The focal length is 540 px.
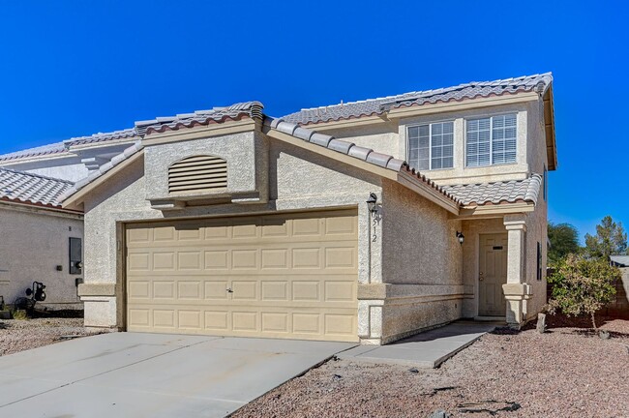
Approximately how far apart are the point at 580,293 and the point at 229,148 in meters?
7.92

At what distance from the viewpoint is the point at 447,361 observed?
7855 millimetres

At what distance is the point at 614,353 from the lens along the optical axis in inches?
362

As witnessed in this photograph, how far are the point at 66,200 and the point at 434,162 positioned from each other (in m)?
9.07

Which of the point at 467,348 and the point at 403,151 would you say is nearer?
the point at 467,348

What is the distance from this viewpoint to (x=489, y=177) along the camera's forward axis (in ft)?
45.5

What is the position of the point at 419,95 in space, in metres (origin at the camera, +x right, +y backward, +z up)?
(3.22, -16.48, 3.48)

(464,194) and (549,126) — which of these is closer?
(464,194)

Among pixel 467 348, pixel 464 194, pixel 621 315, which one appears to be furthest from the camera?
pixel 621 315

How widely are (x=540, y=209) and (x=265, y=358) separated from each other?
11.4 m

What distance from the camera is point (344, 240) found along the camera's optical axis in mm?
9297

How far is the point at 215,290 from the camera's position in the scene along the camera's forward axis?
10.2m

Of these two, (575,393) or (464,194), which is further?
(464,194)

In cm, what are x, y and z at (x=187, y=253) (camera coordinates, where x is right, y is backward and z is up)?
(-248, -1047, -86)

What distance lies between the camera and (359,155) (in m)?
8.74

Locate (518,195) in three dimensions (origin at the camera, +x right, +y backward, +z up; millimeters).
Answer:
(4469, -11805, 287)

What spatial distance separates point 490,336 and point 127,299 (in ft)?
23.7

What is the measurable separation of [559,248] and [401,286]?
3740 cm

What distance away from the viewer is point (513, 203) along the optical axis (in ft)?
37.7

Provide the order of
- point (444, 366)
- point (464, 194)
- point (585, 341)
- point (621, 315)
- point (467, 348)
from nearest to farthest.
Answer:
point (444, 366) → point (467, 348) → point (585, 341) → point (464, 194) → point (621, 315)

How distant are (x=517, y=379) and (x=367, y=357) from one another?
6.62 ft

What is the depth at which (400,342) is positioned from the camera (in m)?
9.20

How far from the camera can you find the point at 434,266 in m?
11.5
